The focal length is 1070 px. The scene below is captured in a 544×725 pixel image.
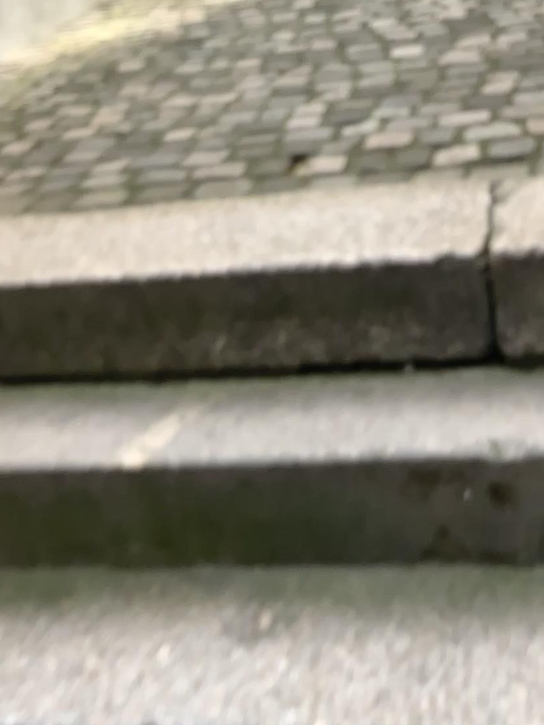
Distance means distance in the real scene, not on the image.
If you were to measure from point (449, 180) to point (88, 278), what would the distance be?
0.64 m

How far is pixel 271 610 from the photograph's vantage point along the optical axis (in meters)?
1.31

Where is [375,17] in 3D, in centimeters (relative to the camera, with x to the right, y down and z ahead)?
(33, -110, 338)

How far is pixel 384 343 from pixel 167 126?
3.92ft

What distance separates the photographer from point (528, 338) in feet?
4.72

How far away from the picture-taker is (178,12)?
3.99 m

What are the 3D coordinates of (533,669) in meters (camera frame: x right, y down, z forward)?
(0.28, 0.33, 1.13)

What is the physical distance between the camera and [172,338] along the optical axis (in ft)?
5.23

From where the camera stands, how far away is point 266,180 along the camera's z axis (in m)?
2.00

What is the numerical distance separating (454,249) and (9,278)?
698 millimetres

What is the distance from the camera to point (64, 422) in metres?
1.55

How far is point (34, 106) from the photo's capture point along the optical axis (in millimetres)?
2936

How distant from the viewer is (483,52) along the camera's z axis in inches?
106

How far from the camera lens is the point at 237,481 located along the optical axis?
1370 mm

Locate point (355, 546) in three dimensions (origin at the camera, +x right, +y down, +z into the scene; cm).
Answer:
(10, 23, 133)

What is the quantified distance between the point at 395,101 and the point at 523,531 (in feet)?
4.44

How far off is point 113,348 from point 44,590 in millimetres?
384
